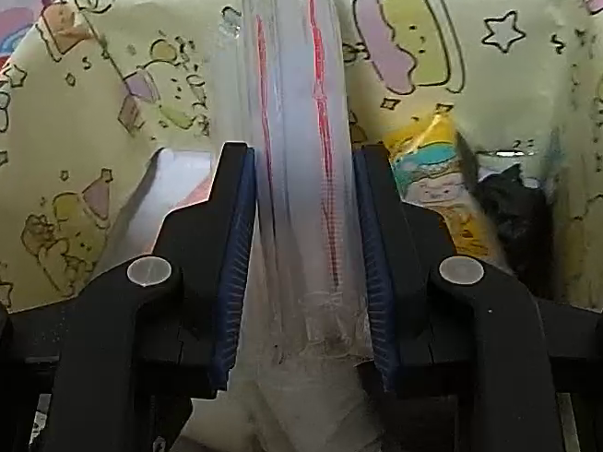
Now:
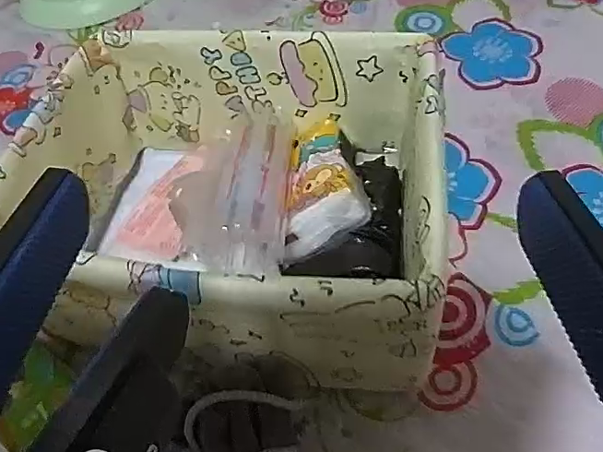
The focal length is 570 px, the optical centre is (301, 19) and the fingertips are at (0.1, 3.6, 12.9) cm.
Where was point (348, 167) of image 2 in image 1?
[474, 204]
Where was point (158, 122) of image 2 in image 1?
[173, 116]
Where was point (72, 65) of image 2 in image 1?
[25, 49]
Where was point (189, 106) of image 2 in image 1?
[212, 96]
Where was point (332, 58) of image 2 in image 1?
[442, 17]
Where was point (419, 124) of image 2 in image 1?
out of view
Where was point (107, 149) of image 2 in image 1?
[97, 165]
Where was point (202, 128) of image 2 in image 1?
[232, 130]
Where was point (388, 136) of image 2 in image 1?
[526, 132]
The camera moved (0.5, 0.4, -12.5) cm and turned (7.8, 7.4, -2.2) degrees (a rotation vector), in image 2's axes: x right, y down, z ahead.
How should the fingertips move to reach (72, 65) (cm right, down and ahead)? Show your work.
In image 1: (25, 49)
Lens distortion: significant, but it mostly cancels in the depth
Without the rotation = (25, 49) rotated by (-7.8, -7.4, 2.2) degrees = (-81, 120)
Shift in x = -81 − 72 = -153 px
Pixels from centre = -81 − 301 = -382 px
Depth = (focal length × move right − pixels from centre × move ahead) / shift = (570 × 0.5 − (-382) × (-12.5)) / (-153) = (285 − 4775) / (-153) = -4490 / (-153) = 29.3 cm
Right of the camera ≈ -12.6 cm
Down from the camera ≈ 2.5 cm
From the fingertips = (right, down, depth) − fingertips = (-12.6, 2.5, 29.3) − (0.1, 3.6, 12.9) = (-12.7, -1.1, 16.4) cm
Between the fingers? no
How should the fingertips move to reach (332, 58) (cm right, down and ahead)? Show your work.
In image 1: (442, 17)
Lens distortion: small
Without the rotation = (442, 17) rotated by (-7.8, -7.4, 2.2) degrees = (365, 98)
Shift in y = 98 − 58 = 40 px
Pixels from centre = 98 − 19 = 79 px
Depth = (focal length × move down − pixels from centre × move ahead) / shift = (570 × 0.4 − 79 × (-12.5)) / 40 = (228 − (-987.5)) / 40 = 1215.5 / 40 = 30.4 cm
Right of the camera = (x − centre x) × depth / focal length = (332 − 301) × 30.4 / 570 = 1.7 cm
Down from the camera = (y − centre y) × depth / focal length = (58 − 19) × 30.4 / 570 = 2.1 cm
From the fingertips = (right, down, depth) − fingertips = (1.7, 2.1, 30.4) − (0.1, 3.6, 12.9) = (1.6, -1.5, 17.5) cm
Between the fingers? no
